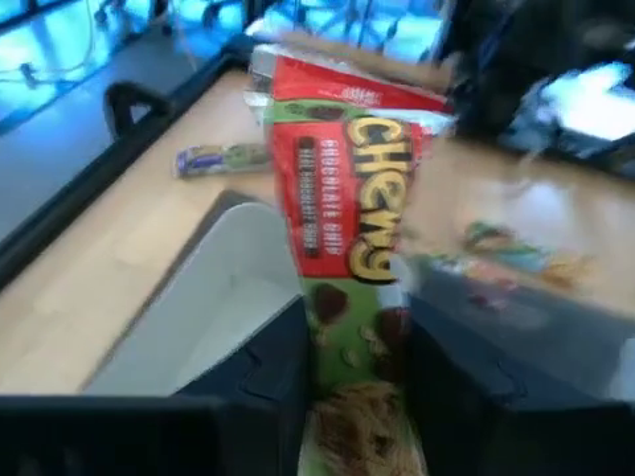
- What's the 3D distance the point at <37, 288> to the point at <265, 159>?
Options: 23.9 centimeters | 75.3 centimeters | 42.4 centimeters | 133.7 centimeters
- 23.9 centimeters
- Quick one: how much further out is the point at <265, 159> than the point at <314, 286>?
Options: 19.1 centimeters | 10.0 centimeters | 36.6 centimeters | 70.1 centimeters
- 36.6 centimeters
- Need depth of the point at <506, 44> from the camera.
Options: 6.4 centimeters | 35.1 centimeters | 11.3 centimeters | 19.9 centimeters
- 35.1 centimeters
- How far is the point at <37, 288> from where the picture was taken?
Options: 33.6 centimeters | 8.1 centimeters | 16.5 centimeters | 4.0 centimeters
- 33.6 centimeters
- camera distance: the point at <558, 366> less than the point at <465, 423>?
Options: No | Yes
- No
- The point at <368, 173> to the point at <314, 286>, how far?
Options: 0.2 centimeters | 0.5 centimeters | 1.1 centimeters | 2.4 centimeters
- 2.4 centimeters
